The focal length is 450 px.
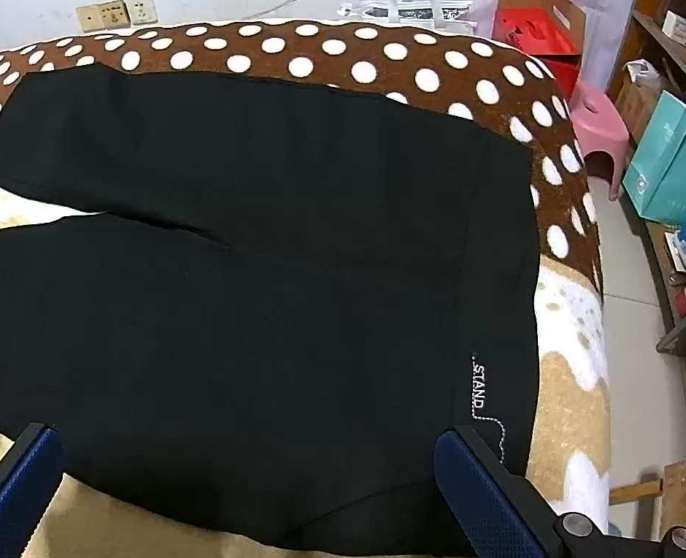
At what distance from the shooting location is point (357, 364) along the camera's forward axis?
11.43 inches

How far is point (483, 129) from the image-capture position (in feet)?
1.290

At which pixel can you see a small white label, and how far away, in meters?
(481, 389), 0.284 meters

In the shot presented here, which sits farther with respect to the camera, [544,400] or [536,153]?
[536,153]

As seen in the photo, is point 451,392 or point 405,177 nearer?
point 451,392

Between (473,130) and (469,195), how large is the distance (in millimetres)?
75

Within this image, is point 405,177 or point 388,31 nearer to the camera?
point 405,177

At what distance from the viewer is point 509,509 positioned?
0.080 metres

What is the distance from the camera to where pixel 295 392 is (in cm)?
28.0

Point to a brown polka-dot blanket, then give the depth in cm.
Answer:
[321, 53], 43.6 cm

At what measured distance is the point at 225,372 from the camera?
28.4 centimetres

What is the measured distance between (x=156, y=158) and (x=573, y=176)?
0.403 metres

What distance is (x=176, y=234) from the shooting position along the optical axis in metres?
0.335

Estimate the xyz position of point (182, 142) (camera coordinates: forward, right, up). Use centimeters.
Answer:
(38.3, -14.4, 12.9)

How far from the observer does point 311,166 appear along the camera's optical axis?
0.370 meters

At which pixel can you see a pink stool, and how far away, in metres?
[604,119], 0.920 metres

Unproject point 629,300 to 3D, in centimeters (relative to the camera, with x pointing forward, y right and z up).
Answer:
(84.6, 64.2, -3.6)

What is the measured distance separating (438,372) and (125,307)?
9.00 inches

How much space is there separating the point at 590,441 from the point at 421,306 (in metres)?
0.169

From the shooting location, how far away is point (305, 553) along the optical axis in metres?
0.233
